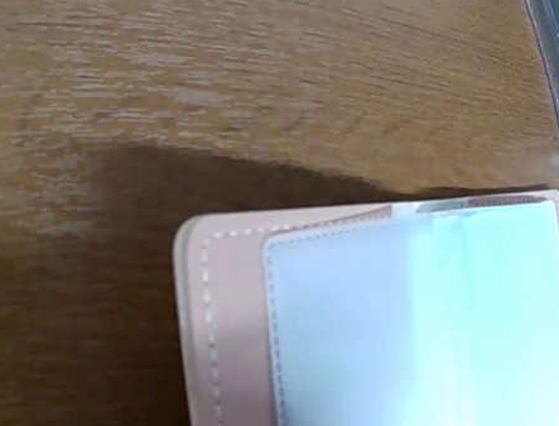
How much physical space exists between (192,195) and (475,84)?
98 mm

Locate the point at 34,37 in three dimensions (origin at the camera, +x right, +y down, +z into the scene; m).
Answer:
(-0.044, -0.033, 0.087)

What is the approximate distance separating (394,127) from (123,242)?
7.2cm

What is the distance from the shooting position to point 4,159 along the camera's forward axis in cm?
8.2

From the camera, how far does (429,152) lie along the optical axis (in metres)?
0.135

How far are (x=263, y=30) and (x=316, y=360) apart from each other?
2.80 inches

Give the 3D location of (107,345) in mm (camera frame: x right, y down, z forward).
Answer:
(-30, 23, 88)

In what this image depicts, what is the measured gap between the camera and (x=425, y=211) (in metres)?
0.125

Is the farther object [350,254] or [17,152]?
[350,254]

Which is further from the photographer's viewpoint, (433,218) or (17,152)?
(433,218)

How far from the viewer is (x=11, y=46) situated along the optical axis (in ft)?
0.277

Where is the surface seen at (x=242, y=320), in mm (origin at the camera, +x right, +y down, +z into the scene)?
(-7, 20, 99)

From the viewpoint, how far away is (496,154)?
15.1cm

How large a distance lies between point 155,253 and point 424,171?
73mm

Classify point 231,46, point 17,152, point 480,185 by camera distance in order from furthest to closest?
point 480,185 → point 231,46 → point 17,152

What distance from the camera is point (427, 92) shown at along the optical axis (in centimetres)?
13.7

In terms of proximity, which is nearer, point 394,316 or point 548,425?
point 394,316

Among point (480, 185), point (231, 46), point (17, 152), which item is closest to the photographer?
point (17, 152)

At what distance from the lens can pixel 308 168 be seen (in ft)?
0.374

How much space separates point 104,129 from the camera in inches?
3.63

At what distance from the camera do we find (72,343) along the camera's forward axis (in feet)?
0.279

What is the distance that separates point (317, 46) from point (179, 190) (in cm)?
4.9

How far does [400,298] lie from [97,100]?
3.07 inches
